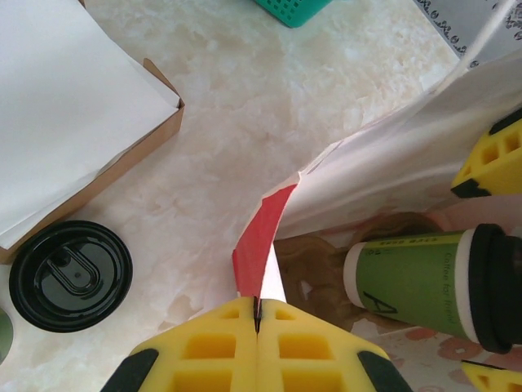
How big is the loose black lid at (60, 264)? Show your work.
Actual size ≈ 8.7 cm
Endpoints: (38, 234), (102, 319)
Size in the image = √((102 − 38)² + (319 − 234)²) = 106 px
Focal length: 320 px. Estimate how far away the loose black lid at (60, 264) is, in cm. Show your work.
Distance = focal length × actual size / size in the image = 320 × 8.7 / 106 = 26.3 cm
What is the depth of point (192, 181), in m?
0.35
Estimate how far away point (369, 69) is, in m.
0.46
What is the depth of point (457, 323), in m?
0.20
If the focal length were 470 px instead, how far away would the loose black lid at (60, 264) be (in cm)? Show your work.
Distance = focal length × actual size / size in the image = 470 × 8.7 / 106 = 38.6 cm
